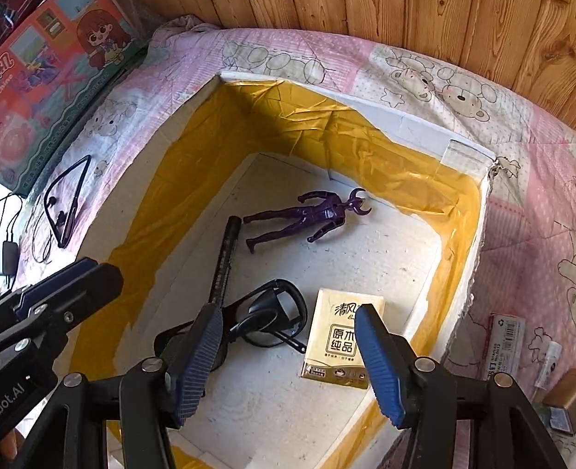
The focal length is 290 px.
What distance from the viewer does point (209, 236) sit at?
0.28m

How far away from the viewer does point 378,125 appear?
0.17m

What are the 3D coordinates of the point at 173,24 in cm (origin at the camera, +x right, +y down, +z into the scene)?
(-24.9, -46.0, 46.0)

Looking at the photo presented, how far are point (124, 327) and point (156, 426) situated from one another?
22.8cm

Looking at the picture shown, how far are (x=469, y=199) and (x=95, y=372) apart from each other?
35.3cm

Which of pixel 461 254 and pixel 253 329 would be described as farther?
pixel 253 329

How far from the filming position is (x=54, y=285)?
0.367 ft

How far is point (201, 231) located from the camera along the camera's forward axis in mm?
284

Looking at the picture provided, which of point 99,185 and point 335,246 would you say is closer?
point 335,246

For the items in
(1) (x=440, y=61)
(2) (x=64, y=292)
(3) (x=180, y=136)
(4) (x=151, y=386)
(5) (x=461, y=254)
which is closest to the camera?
(4) (x=151, y=386)

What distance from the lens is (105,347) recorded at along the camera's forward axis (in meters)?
0.22

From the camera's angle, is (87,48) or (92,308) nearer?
(92,308)

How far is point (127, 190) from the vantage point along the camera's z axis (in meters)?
0.19

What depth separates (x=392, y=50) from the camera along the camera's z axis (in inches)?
13.20

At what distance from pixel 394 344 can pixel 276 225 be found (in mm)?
195

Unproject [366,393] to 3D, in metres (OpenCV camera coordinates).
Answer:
(0.065, 0.131, 0.202)

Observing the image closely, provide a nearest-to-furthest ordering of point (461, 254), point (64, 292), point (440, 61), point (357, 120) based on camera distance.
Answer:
point (64, 292) < point (461, 254) < point (357, 120) < point (440, 61)

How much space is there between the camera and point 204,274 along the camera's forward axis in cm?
27.1

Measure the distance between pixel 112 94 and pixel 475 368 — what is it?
70.9 cm

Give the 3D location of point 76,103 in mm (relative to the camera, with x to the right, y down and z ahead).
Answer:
(-483, -301, 466)

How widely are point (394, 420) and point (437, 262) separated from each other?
19.0cm

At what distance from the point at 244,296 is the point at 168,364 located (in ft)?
0.55

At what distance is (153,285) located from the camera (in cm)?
25.2
